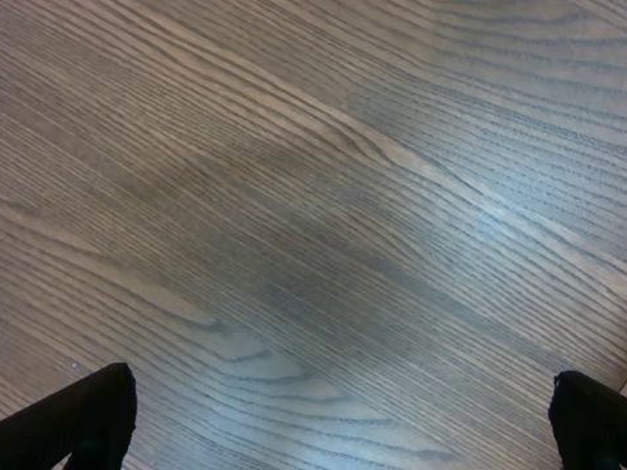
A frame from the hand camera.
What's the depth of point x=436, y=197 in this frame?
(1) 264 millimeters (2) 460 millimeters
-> 1
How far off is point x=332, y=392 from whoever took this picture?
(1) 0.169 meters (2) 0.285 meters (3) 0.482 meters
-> 2
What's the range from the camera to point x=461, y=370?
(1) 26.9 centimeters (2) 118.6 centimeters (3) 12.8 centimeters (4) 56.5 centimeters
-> 1
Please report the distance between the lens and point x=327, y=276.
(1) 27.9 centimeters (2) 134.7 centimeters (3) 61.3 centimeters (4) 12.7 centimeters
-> 1
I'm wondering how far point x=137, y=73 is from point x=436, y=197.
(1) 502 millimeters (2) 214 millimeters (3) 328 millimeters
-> 2
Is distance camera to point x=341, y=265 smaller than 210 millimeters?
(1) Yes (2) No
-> 2
